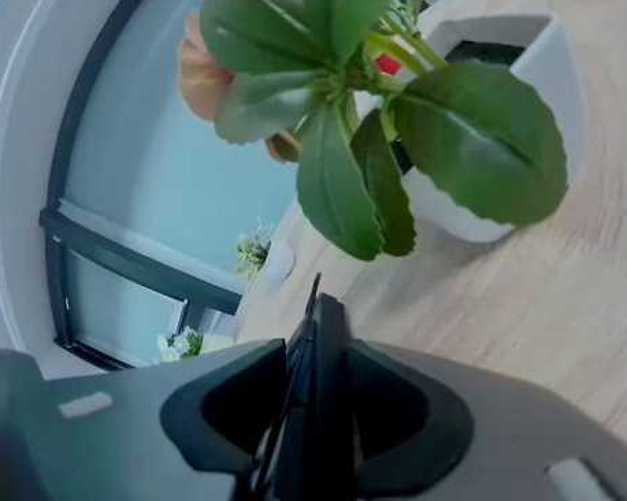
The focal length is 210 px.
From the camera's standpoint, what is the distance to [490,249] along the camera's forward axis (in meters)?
0.083

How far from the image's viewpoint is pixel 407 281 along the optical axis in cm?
12.3

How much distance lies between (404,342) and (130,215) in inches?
42.09

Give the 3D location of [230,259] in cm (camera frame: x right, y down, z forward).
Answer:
(-38.2, 4.3, 91.7)

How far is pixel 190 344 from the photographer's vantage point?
1.292ft

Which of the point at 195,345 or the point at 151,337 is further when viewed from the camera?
the point at 151,337

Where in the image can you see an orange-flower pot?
[549, 74]

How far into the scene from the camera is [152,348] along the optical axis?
1018 mm

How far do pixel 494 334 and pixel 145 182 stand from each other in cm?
103.7

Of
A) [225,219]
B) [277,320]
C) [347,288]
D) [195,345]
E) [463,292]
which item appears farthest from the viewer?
[225,219]

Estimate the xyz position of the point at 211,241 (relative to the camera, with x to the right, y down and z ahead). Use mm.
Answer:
(-451, -36, 861)

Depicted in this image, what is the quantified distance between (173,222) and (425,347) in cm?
96.9

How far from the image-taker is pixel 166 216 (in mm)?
768

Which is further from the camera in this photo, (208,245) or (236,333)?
(208,245)

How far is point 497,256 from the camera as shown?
0.079 meters

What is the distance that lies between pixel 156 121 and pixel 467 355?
3.350ft

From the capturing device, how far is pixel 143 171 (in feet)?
2.194

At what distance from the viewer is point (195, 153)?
69.8cm
